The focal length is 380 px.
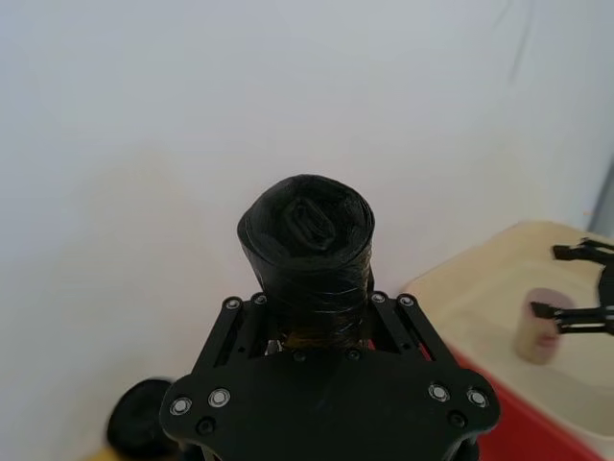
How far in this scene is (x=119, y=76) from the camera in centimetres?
21.5

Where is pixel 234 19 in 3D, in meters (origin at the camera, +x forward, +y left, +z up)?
(0.239, 0.046, 0.135)

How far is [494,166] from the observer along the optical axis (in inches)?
19.29

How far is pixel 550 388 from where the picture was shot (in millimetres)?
436

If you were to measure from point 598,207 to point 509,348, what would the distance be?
1.622 feet

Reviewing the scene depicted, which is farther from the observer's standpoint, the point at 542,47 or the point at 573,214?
the point at 573,214

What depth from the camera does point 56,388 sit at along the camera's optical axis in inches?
10.24

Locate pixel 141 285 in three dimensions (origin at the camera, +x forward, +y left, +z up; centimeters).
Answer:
(26.6, 11.6, -3.8)

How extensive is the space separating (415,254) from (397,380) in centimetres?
35.3

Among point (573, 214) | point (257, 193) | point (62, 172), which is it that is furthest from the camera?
point (573, 214)

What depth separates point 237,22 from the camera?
0.788ft

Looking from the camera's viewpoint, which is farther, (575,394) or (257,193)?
(575,394)

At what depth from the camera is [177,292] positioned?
284mm

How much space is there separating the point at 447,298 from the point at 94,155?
0.465 meters

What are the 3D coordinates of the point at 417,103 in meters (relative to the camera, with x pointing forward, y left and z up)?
(0.360, -0.107, 0.123)

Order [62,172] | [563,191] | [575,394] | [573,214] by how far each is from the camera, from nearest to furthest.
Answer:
[62,172] → [575,394] → [563,191] → [573,214]

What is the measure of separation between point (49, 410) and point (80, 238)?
133 millimetres

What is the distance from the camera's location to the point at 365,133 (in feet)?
1.095

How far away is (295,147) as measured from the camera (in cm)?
29.7

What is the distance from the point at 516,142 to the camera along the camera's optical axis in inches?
19.72

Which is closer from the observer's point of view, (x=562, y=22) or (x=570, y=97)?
(x=562, y=22)

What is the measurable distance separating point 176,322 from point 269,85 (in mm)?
191

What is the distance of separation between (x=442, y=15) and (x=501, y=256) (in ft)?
1.290
